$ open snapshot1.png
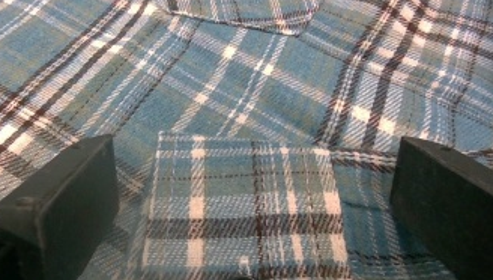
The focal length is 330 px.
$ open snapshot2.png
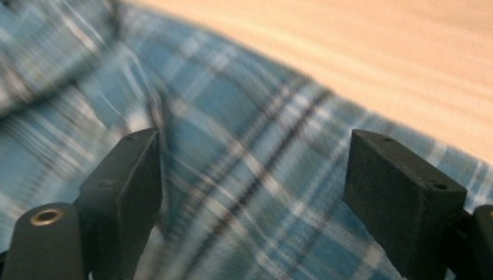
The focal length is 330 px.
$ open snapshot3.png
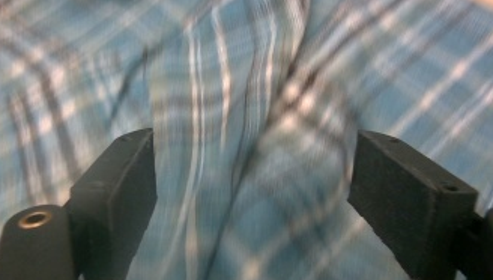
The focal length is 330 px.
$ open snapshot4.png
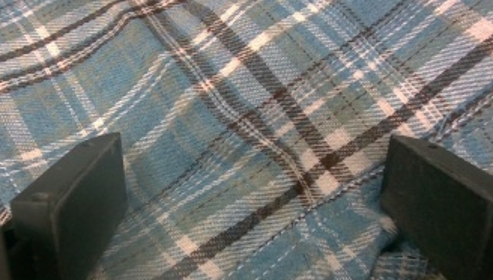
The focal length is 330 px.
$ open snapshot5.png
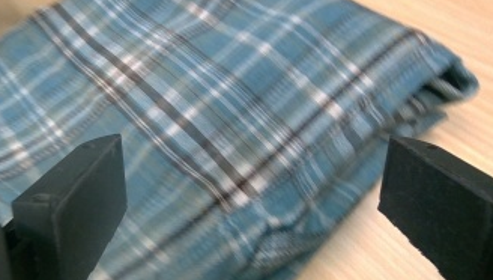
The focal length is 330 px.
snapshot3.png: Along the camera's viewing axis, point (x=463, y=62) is 156 millimeters out.
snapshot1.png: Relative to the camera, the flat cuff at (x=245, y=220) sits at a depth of 69 millimeters.
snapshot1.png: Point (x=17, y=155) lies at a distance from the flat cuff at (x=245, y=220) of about 58 millimeters.
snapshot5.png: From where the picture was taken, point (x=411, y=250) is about 168 millimeters away.
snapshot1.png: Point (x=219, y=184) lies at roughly 71 millimeters from the camera.
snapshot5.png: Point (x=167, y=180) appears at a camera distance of 160 millimeters.
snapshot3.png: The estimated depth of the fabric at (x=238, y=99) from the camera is 159 millimeters.
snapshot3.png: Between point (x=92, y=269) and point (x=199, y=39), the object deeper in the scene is point (x=199, y=39).
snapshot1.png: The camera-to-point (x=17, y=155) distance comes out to 76 millimeters.
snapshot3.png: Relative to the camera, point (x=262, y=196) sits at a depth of 138 millimeters.
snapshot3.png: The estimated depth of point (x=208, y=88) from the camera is 164 millimeters.
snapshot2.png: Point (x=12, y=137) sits 148 millimeters from the camera.
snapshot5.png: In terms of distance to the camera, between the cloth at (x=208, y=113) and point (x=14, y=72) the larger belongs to point (x=14, y=72).
